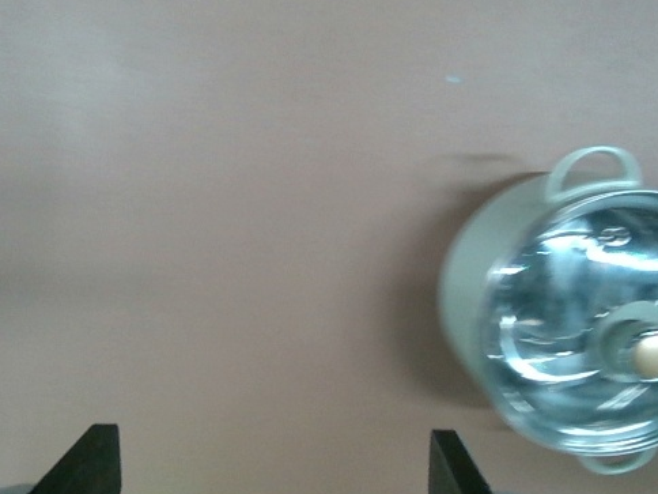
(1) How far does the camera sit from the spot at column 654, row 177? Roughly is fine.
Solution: I'd say 56 centimeters.
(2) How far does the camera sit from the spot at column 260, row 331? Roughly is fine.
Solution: I'd say 59 centimeters.
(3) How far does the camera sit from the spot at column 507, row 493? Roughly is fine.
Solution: I'd say 63 centimeters.
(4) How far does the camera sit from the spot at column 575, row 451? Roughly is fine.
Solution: I'd say 48 centimeters.
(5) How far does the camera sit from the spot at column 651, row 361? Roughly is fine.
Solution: I'd say 40 centimeters.
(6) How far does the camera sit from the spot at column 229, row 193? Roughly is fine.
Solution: I'd say 55 centimeters.
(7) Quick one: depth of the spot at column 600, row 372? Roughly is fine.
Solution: 47 centimeters or so.
